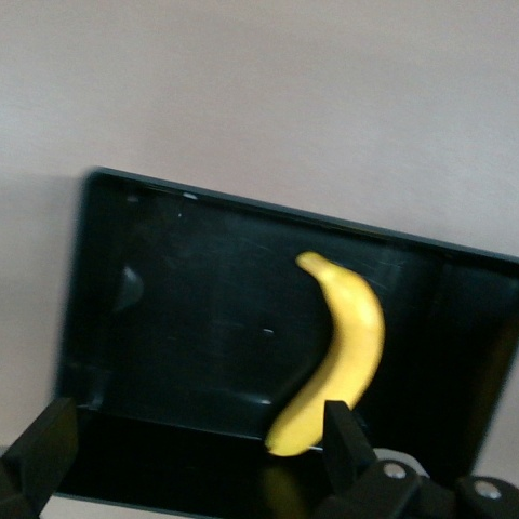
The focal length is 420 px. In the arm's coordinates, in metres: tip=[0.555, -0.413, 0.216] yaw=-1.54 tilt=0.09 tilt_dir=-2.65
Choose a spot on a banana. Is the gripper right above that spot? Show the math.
Banana: at (346, 370)
Going straight down, the gripper lands at: (205, 292)
Gap right in the picture ≈ 0.118 m
Gap up in the picture ≈ -0.062 m
Picture right, in the arm's axes = (cos(yaw), sin(yaw)) = (cos(-1.54), sin(-1.54)) = (0.031, -1.000)
Picture up, in the arm's axes = (-sin(yaw), cos(yaw)) = (1.000, 0.031)
Move = gap right × picture right + gap up × picture up = 0.118 × (0.031, -1.000) + (-0.062) × (1.000, 0.031) = (-0.058, -0.120) m
Target = tip + move = (0.555, -0.413) + (-0.058, -0.120) = (0.497, -0.533) m
Distance to move = √((-0.058)² + (-0.120)²) = 0.133 m
Lined up (within 0.02 m)? 0.133 ≥ 0.02, so no
